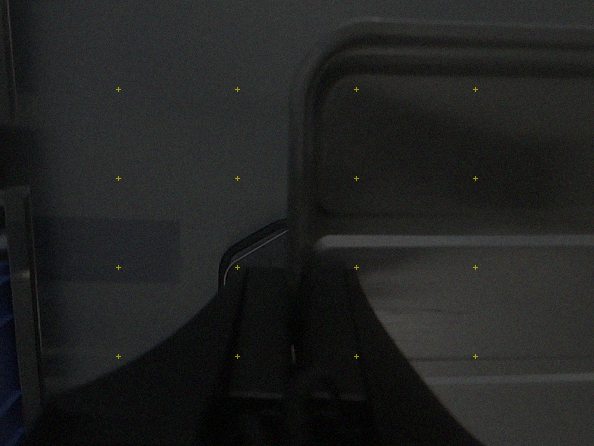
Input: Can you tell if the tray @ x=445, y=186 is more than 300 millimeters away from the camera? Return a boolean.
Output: false
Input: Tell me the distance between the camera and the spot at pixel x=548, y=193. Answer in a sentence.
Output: The range from the camera to the spot at pixel x=548, y=193 is 141 millimeters.
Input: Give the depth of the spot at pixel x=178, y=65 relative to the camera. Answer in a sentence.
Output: The estimated depth of the spot at pixel x=178, y=65 from the camera is 941 millimeters.
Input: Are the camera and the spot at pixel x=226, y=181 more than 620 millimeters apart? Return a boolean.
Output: true
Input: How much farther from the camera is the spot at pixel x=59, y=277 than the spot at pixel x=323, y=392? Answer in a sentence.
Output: The depth gap between the spot at pixel x=323, y=392 and the farther spot at pixel x=59, y=277 is 989 millimeters.
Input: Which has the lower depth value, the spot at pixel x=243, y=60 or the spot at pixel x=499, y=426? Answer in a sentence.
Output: Comparing the spot at pixel x=243, y=60 with the spot at pixel x=499, y=426, the nearer to the camera is the spot at pixel x=499, y=426.
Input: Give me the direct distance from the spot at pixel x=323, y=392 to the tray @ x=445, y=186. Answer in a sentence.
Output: The actual distance between the spot at pixel x=323, y=392 and the tray @ x=445, y=186 is close to 73 millimeters.
